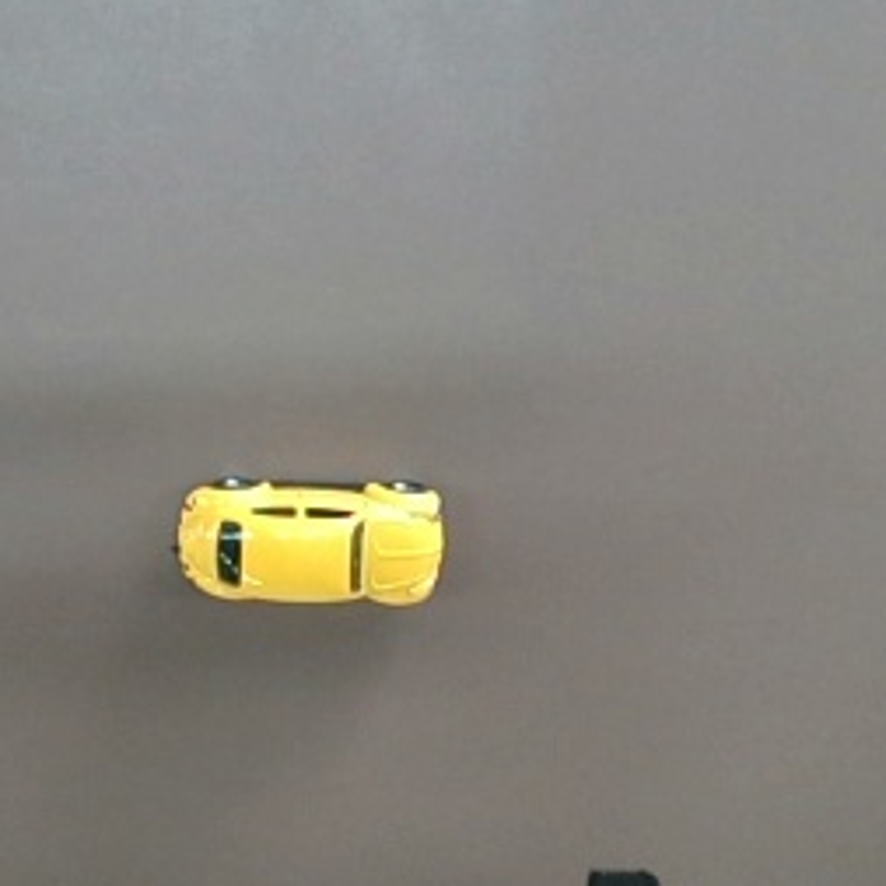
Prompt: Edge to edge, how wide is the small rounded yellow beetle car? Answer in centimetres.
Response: 4.7 cm.

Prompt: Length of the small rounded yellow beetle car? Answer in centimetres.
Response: 10.5 cm.

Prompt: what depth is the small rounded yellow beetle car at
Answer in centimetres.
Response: 52.5 cm.

